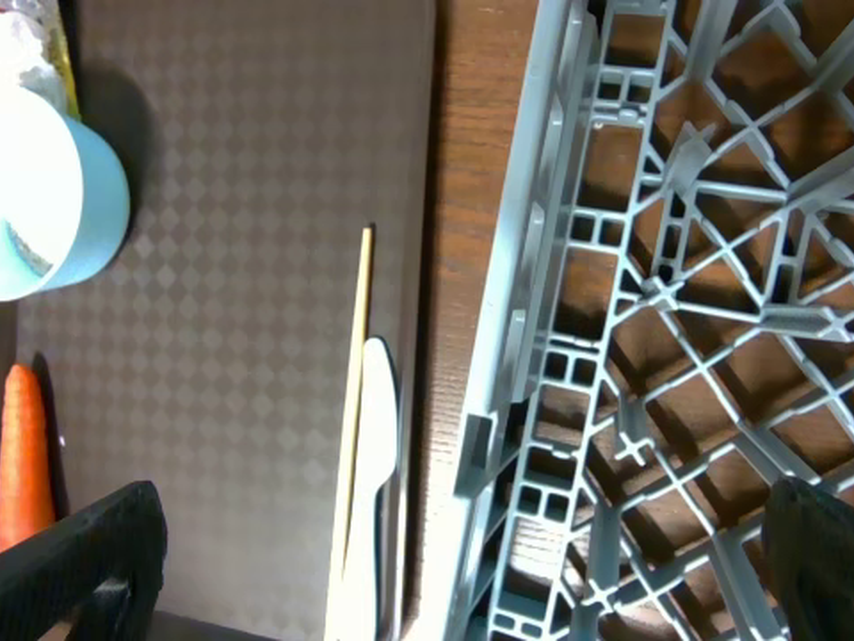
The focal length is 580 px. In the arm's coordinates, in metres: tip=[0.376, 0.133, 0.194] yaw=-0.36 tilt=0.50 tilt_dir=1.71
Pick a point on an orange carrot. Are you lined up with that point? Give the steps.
Orange carrot: at (25, 515)
Where the gripper would land: (572, 393)
Error right in the picture ≈ -0.331 m
Error up in the picture ≈ -0.087 m
Picture right, in the arm's axes = (cos(yaw), sin(yaw)) = (cos(-0.36), sin(-0.36)) = (0.936, -0.352)
Picture up, in the arm's axes = (-sin(yaw), cos(yaw)) = (0.352, 0.936)
Move = error right · picture right + error up · picture up = -0.331 · (0.936, -0.352) + (-0.087) · (0.352, 0.936) = (-0.340, 0.035) m
Target = tip + move = (0.376, 0.133) + (-0.340, 0.035) = (0.036, 0.168) m
Distance to move = √((-0.340)² + 0.035²) = 0.342 m
Lined up (within 0.02 m)? 0.342 ≥ 0.02, so no
